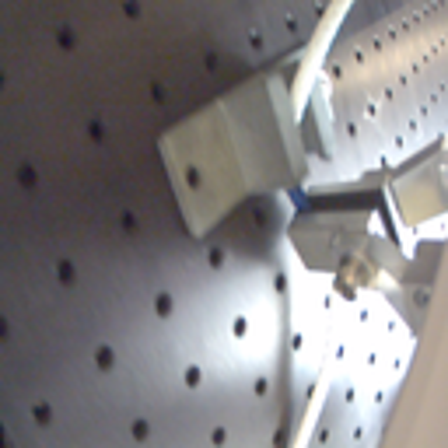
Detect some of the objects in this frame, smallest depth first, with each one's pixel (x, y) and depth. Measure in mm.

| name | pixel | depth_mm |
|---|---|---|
| white cable | [334, 15] | 118 |
| silver metal block | [243, 145] | 134 |
| white cable | [316, 404] | 162 |

